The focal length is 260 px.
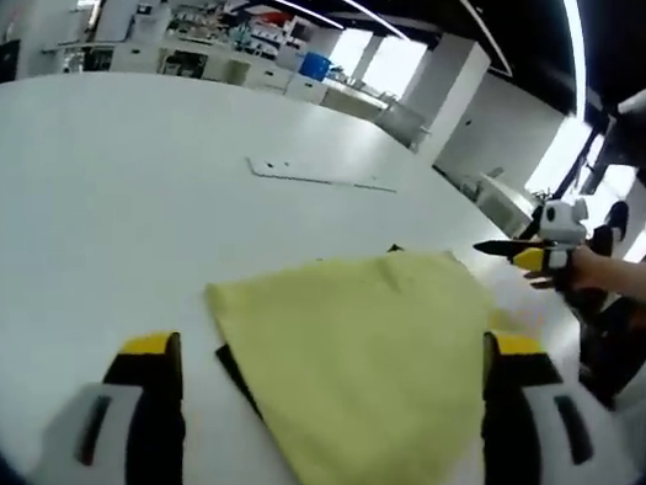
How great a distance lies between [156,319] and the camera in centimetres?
14.6

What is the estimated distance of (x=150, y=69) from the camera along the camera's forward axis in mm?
1334

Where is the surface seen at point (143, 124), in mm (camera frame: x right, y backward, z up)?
(-301, -319, 188)

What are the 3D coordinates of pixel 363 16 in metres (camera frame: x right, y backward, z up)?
(0.945, -4.437, 5.449)

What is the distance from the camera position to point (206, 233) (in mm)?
225

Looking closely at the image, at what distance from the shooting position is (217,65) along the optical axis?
11.367 ft

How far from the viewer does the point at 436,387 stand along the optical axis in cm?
18.7

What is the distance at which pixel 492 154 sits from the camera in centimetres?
388.3

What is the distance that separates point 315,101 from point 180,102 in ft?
6.861

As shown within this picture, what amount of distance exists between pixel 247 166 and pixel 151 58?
1.991 meters

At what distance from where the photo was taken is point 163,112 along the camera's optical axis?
1.242ft

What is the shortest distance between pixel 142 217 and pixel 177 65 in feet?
15.701

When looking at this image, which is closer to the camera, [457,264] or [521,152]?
[457,264]

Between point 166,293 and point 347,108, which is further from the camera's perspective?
point 347,108

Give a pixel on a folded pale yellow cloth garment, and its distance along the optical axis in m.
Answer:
(364, 363), 0.186 m

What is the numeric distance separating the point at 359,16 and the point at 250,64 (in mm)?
5122

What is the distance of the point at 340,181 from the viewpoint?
16.80 inches

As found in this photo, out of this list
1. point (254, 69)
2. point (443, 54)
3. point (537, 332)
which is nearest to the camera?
point (537, 332)
